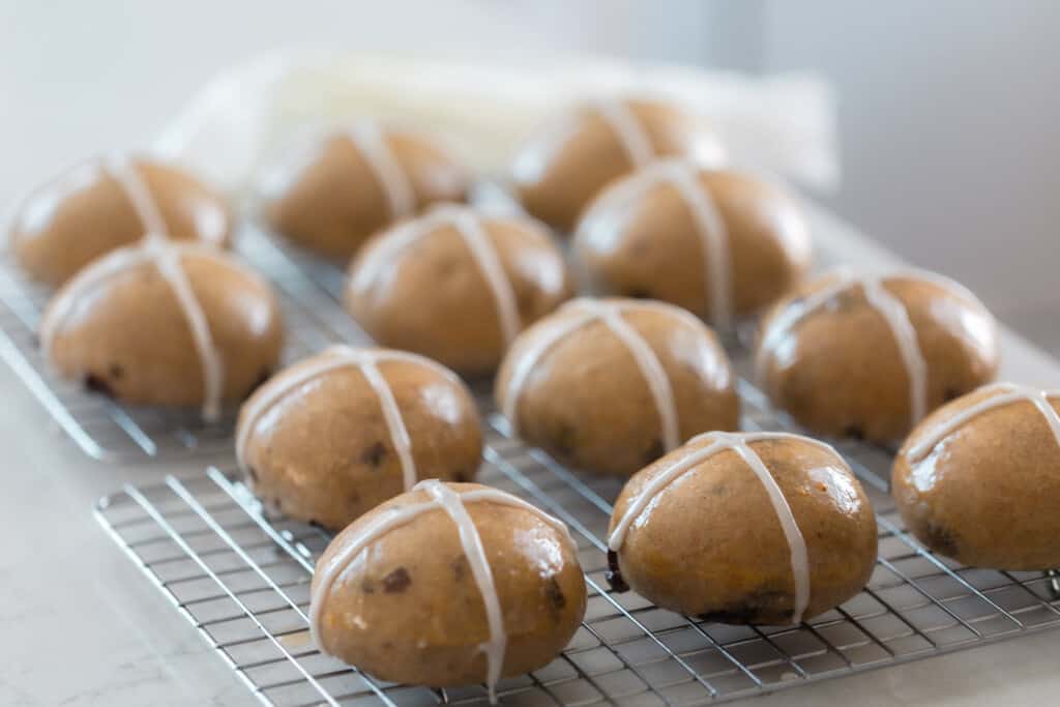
The estimated length of the white cloth near (487, 108) is 12 inches.
From the viewpoint of this photo, the round bun near (447, 588) is 29 inches away.
The round bun near (447, 588) has a width of 3 inches.
Measured point to point, the white cloth near (487, 108) and the round bun near (447, 588) are 19 inches apart.
The depth of the white cloth near (487, 108) is 47 inches.
